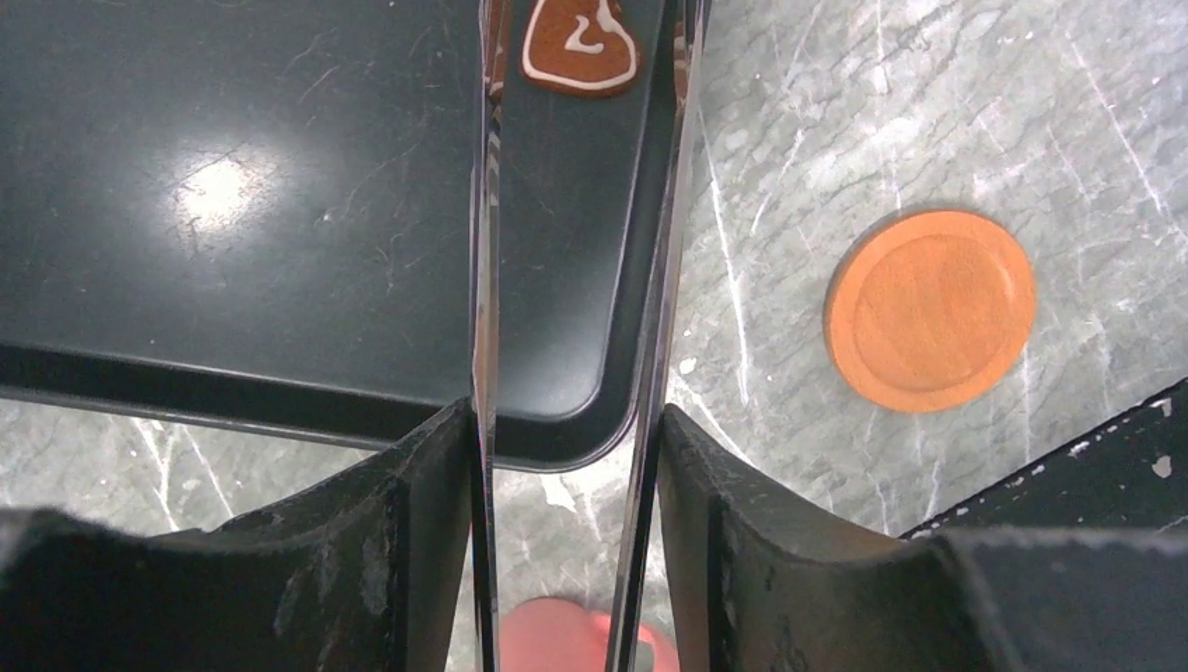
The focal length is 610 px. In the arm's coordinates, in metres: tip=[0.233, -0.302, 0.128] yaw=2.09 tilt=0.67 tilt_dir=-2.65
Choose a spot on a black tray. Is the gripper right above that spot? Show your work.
Black tray: pixel (237, 132)
Spot straight below the gripper: (575, 320)
Error right in the picture ≈ -0.139 m
Error up in the picture ≈ 0.078 m
Picture right, in the arm's axes = (cos(yaw), sin(yaw)) = (cos(2.09), sin(2.09)) = (-0.496, 0.868)
Picture up, in the arm's axes = (-sin(yaw), cos(yaw)) = (-0.868, -0.496)
Move = error right × picture right + error up × picture up = -0.139 × (-0.496, 0.868) + 0.078 × (-0.868, -0.496) = (0.001, -0.159) m
Target = tip + move = (0.233, -0.302) + (0.001, -0.159) = (0.234, -0.461) m
Distance to move = √(0.001² + (-0.159)²) = 0.159 m
Lined up (within 0.02 m)? 0.159 ≥ 0.02, so no
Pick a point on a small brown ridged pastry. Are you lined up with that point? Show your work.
Small brown ridged pastry: pixel (583, 59)
Spot straight below the gripper: (575, 320)
Error right in the picture ≈ 0.003 m
Error up in the picture ≈ 0.104 m
Picture right, in the arm's axes = (cos(yaw), sin(yaw)) = (cos(2.09), sin(2.09)) = (-0.496, 0.868)
Picture up, in the arm's axes = (-sin(yaw), cos(yaw)) = (-0.868, -0.496)
Move = error right × picture right + error up × picture up = 0.003 × (-0.496, 0.868) + 0.104 × (-0.868, -0.496) = (-0.092, -0.049) m
Target = tip + move = (0.233, -0.302) + (-0.092, -0.049) = (0.141, -0.351) m
Distance to move = √((-0.092)² + (-0.049)²) = 0.104 m
Lined up (within 0.02 m)? 0.104 ≥ 0.02, so no
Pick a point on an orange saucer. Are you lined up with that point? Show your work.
Orange saucer: pixel (929, 304)
Spot straight below the gripper: (575, 320)
Error right in the picture ≈ 0.153 m
Error up in the picture ≈ 0.009 m
Picture right, in the arm's axes = (cos(yaw), sin(yaw)) = (cos(2.09), sin(2.09)) = (-0.496, 0.868)
Picture up, in the arm's axes = (-sin(yaw), cos(yaw)) = (-0.868, -0.496)
Move = error right × picture right + error up × picture up = 0.153 × (-0.496, 0.868) + 0.009 × (-0.868, -0.496) = (-0.084, 0.128) m
Target = tip + move = (0.233, -0.302) + (-0.084, 0.128) = (0.149, -0.174) m
Distance to move = √((-0.084)² + 0.128²) = 0.153 m
Lined up (within 0.02 m)? 0.153 ≥ 0.02, so no
